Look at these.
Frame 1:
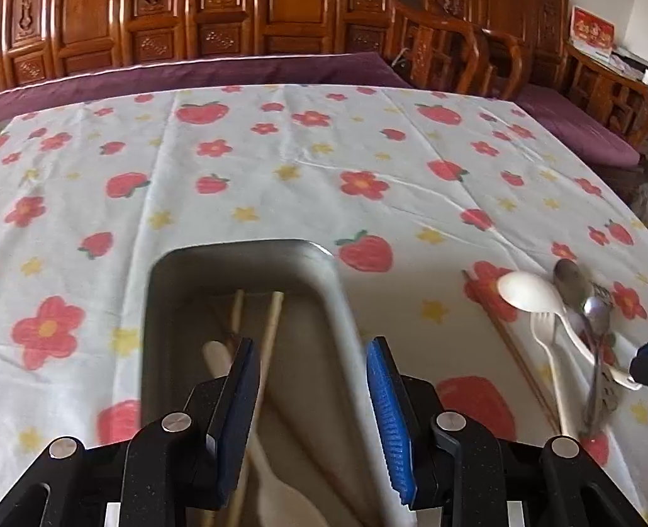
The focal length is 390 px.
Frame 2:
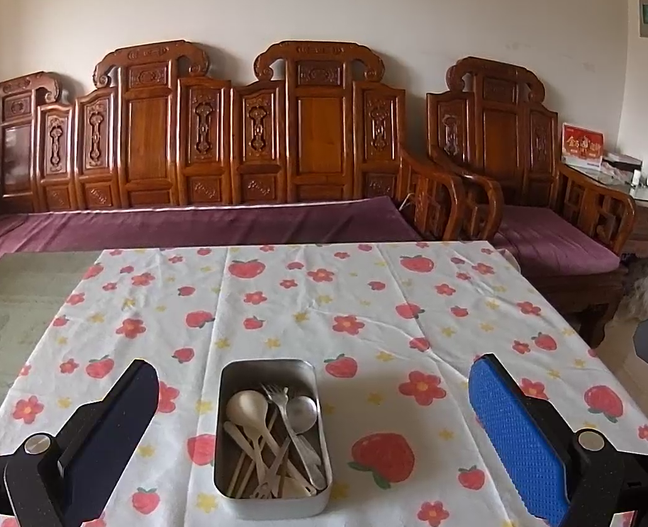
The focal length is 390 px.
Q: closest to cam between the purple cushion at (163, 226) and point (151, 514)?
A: Point (151, 514).
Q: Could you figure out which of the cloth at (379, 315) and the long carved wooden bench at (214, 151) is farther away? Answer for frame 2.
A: The long carved wooden bench.
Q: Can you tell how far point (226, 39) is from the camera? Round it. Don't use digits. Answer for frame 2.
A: One hundred thirty-four centimetres.
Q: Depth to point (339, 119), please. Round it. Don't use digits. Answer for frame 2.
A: One hundred forty-six centimetres.
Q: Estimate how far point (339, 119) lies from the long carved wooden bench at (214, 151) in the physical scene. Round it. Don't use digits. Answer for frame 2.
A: Fifty-one centimetres.
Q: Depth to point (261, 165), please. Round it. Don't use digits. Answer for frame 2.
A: One hundred forty-eight centimetres.
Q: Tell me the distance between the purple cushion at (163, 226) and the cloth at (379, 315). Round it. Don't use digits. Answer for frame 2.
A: Ninety-one centimetres.
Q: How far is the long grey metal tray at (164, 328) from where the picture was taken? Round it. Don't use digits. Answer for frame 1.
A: Twenty-four centimetres.
